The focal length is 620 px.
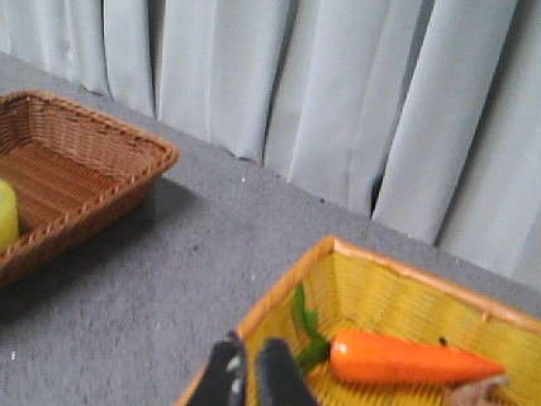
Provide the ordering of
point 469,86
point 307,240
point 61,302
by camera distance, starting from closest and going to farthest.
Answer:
point 61,302
point 469,86
point 307,240

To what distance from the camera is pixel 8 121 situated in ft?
2.356

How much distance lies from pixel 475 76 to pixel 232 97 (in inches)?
11.69

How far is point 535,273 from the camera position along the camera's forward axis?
2.141ft

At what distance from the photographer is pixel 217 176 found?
2.506 ft

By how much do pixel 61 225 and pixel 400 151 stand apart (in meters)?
0.354

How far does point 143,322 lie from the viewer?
535 mm

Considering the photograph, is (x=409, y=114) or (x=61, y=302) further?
(x=409, y=114)

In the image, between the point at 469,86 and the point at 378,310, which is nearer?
the point at 378,310

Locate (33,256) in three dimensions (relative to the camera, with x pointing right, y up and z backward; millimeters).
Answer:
(-206, -47, -534)

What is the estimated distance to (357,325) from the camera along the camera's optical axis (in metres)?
0.558

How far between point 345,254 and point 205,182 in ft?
0.814

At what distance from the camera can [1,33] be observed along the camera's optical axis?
0.995m

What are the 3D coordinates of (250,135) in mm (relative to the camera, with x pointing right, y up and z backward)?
(-26, 86, -787)

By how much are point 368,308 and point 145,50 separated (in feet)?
1.537

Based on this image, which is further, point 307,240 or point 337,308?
point 307,240

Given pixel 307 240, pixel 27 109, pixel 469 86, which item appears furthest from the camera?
pixel 27 109

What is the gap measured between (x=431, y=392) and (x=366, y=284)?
4.10 inches

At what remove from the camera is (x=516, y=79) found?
61.2cm

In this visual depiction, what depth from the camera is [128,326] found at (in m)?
0.529

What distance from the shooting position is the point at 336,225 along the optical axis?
2.335ft

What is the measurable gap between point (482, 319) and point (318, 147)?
0.280 m

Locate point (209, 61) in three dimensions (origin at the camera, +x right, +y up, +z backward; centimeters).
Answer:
(-7.5, 17.3, -76.1)
